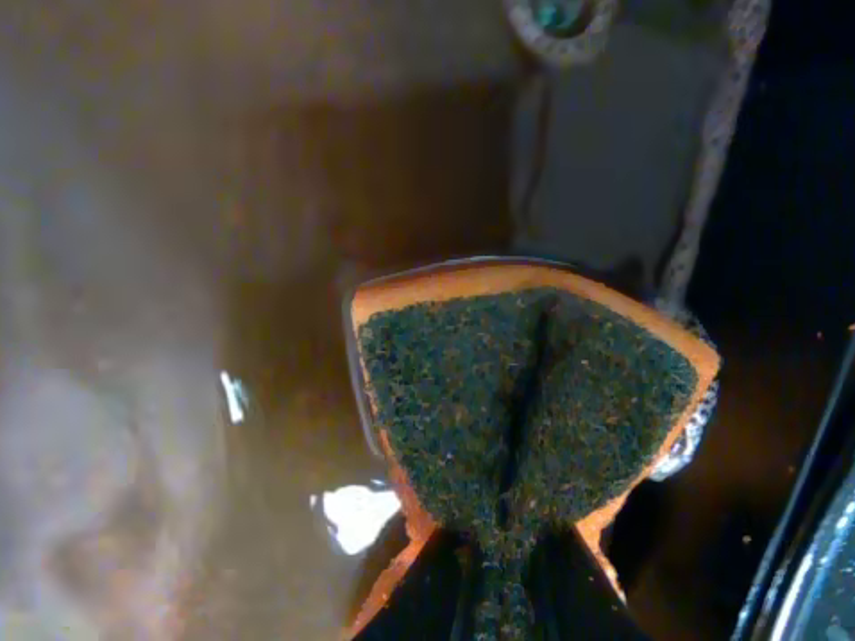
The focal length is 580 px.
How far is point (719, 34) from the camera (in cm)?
9.8
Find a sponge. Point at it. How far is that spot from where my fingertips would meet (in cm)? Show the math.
Where the fingertips would meet: pixel (498, 525), depth ≈ 9.5 cm
Sponge: pixel (537, 380), depth ≈ 8.0 cm
Forward = object depth - fingertip depth = 8.0 - 9.5 = -1.5 cm
Right of the fingertips ≈ 0.5 cm
Down from the fingertips ≈ -2.5 cm
Straight-line distance = √(forward² + right² + down²) = √((-1.5)² + 0.5² + (-2.5)²) = 3.0 cm
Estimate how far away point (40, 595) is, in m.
0.11
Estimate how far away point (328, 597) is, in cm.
11.6
